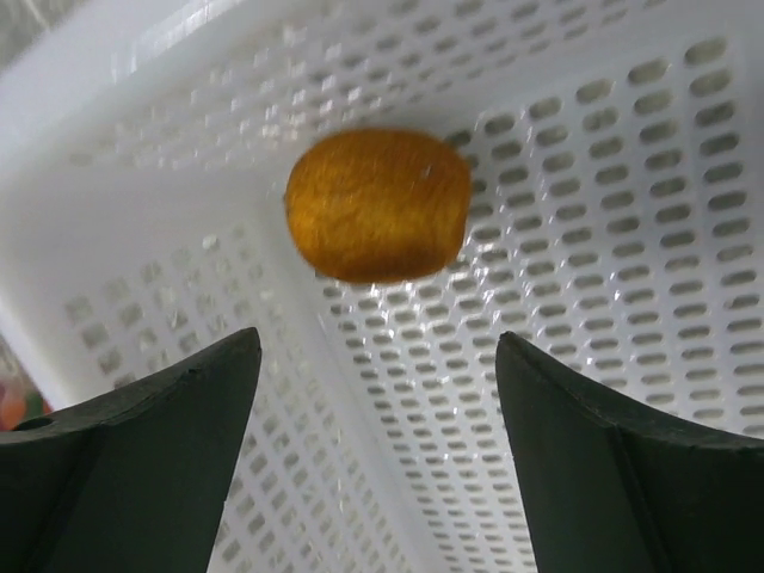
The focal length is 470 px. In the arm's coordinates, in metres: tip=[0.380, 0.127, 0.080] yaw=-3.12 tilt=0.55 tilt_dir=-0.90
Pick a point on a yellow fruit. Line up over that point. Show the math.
Yellow fruit: pixel (377, 197)
Spot straight below the gripper: (431, 269)
Error right in the picture ≈ -0.004 m
Error up in the picture ≈ 0.043 m
Picture right, in the arm's axes = (cos(yaw), sin(yaw)) = (cos(-3.12), sin(-3.12)) = (-1.000, -0.022)
Picture up, in the arm's axes = (-sin(yaw), cos(yaw)) = (0.022, -1.000)
Move = error right × picture right + error up × picture up = -0.004 × (-1.000, -0.022) + 0.043 × (0.022, -1.000) = (0.005, -0.043) m
New position = tip + move = (0.380, 0.127) + (0.005, -0.043) = (0.385, 0.084) m
Length of the move = √(0.005² + (-0.043)²) = 0.043 m
Lined up before the move (within 0.02 m)? 0.043 ≥ 0.02, so no
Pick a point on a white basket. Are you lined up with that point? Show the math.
White basket: pixel (605, 122)
Spot straight below the gripper: (431, 269)
Error right in the picture ≈ 0.058 m
Error up in the picture ≈ 0.063 m
Picture right, in the arm's axes = (cos(yaw), sin(yaw)) = (cos(-3.12), sin(-3.12)) = (-1.000, -0.022)
Picture up, in the arm's axes = (-sin(yaw), cos(yaw)) = (0.022, -1.000)
Move = error right × picture right + error up × picture up = 0.058 × (-1.000, -0.022) + 0.063 × (0.022, -1.000) = (-0.057, -0.064) m
New position = tip + move = (0.380, 0.127) + (-0.057, -0.064) = (0.323, 0.063) m
Length of the move = √((-0.057)² + (-0.064)²) = 0.086 m
Lined up (within 0.02 m)? 0.086 ≥ 0.02, so no
